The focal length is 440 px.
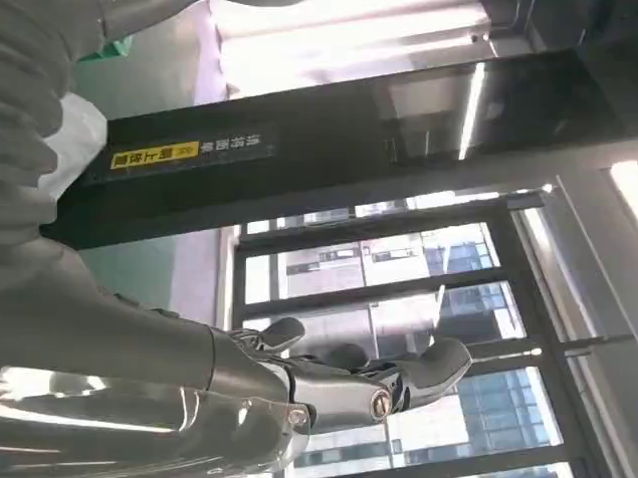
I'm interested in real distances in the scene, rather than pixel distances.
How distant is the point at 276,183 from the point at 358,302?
2.696 metres

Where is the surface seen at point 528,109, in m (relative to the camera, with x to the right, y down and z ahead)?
(0.204, -0.126, 0.406)

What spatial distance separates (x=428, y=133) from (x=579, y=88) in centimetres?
15.7

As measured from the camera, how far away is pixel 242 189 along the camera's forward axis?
420 mm

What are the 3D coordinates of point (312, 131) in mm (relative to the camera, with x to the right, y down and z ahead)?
(-5, -110, 444)

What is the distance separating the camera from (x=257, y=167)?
0.432 m

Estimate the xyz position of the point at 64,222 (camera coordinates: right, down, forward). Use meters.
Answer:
(-0.245, -0.016, 0.440)

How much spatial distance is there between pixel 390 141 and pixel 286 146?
10.3 cm

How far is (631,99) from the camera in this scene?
38.9cm

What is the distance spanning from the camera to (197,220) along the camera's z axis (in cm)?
43.0

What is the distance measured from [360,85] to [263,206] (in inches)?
6.79

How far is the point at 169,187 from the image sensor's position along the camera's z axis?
0.439 meters

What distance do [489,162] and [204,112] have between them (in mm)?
306

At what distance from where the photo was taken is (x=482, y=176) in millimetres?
403

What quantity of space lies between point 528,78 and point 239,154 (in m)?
0.304

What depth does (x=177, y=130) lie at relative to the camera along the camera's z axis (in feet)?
1.578

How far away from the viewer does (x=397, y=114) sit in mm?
435

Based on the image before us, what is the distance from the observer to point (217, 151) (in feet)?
1.484
